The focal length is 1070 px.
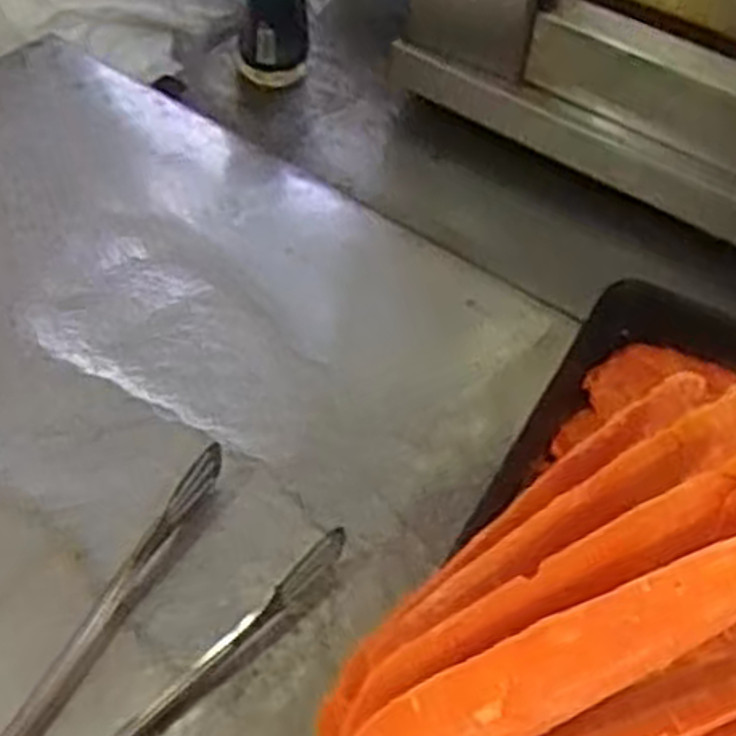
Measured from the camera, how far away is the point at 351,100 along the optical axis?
1.044m

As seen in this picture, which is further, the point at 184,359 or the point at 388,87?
the point at 388,87

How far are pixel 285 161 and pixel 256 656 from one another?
484 millimetres

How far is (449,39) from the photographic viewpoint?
992 mm

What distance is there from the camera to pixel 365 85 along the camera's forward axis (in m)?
1.065

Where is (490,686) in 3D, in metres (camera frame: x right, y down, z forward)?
(0.036, 0.092, 0.319)

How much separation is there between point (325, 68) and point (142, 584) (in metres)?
0.625

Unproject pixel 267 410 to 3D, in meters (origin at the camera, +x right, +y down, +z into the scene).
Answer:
(-0.070, 0.029, 0.744)

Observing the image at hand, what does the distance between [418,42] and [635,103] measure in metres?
0.214

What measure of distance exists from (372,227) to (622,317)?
227 mm

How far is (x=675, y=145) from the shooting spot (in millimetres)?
936

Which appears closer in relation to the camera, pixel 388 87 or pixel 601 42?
pixel 601 42

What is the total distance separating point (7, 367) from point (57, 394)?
44 millimetres

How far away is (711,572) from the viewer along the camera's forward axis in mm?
328

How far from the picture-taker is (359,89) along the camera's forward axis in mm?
1070

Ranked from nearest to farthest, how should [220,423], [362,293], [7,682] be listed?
[7,682]
[220,423]
[362,293]

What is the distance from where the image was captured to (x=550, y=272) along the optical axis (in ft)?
3.261

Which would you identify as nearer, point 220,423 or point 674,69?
point 220,423

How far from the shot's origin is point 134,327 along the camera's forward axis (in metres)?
0.786

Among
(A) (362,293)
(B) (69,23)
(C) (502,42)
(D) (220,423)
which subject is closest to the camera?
(D) (220,423)

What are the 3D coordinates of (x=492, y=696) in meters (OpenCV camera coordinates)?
(0.036, 0.095, 0.320)

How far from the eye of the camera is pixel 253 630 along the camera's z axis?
627mm

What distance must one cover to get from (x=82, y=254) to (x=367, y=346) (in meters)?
0.237
